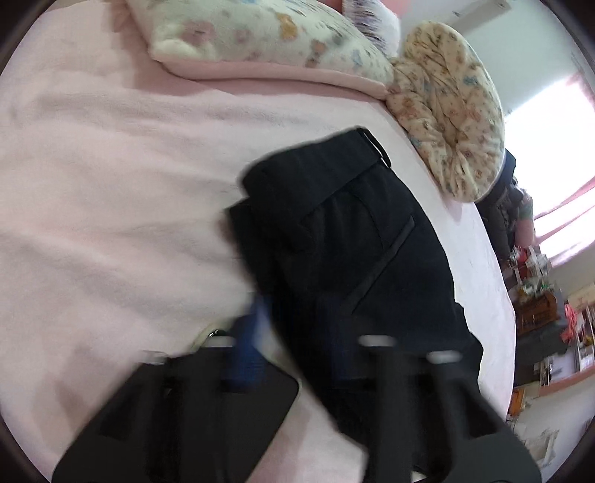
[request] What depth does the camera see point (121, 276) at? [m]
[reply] Approximately 0.091 meters.
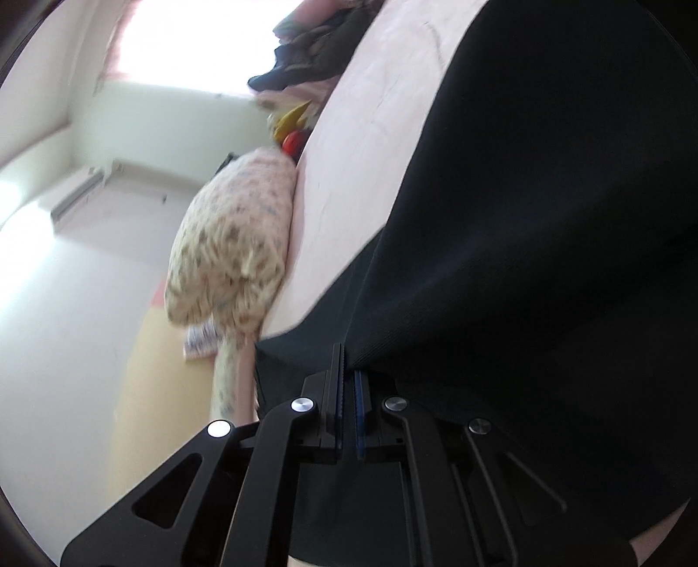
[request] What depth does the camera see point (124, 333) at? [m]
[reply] Approximately 1.039 meters.
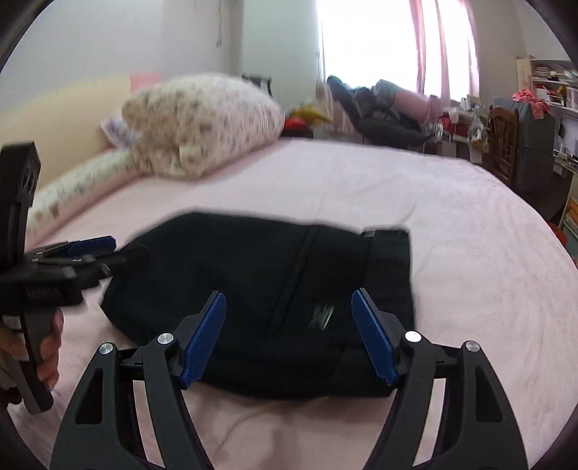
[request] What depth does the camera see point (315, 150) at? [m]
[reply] Approximately 0.899 meters.
